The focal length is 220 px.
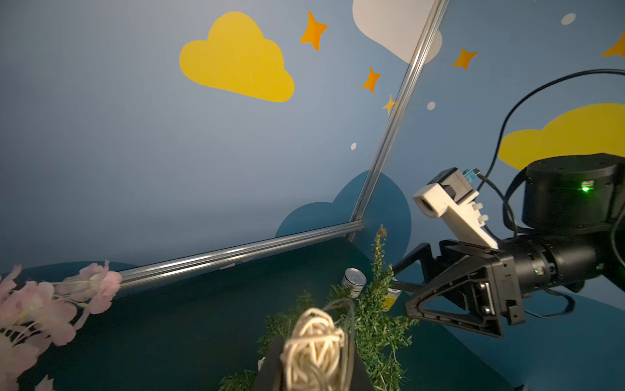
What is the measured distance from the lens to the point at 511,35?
1.827 ft

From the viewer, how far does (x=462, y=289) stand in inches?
8.59

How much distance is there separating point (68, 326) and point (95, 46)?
0.360 meters

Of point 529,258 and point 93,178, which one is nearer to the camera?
point 529,258

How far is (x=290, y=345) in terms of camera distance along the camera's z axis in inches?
3.19

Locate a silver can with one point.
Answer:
(353,282)

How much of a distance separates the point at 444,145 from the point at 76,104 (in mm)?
876

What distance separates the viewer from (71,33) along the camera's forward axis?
0.305 m

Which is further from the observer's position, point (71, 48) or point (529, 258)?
point (71, 48)

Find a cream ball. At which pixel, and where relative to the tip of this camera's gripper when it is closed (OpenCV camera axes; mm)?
(314, 349), offset (2, -3, -15)

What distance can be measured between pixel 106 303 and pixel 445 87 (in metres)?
0.898

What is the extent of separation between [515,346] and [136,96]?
1.082m

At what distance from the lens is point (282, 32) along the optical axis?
46.2 centimetres

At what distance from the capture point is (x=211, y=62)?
417 millimetres

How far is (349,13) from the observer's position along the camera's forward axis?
20.73 inches

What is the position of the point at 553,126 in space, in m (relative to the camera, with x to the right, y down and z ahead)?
(0.585, -0.188, 0.523)

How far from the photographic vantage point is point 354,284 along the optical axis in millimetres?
706

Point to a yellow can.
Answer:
[392,298]

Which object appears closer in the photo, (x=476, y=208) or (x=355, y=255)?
(x=476, y=208)

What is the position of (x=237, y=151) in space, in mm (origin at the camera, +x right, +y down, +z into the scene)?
(-177, -136, 544)
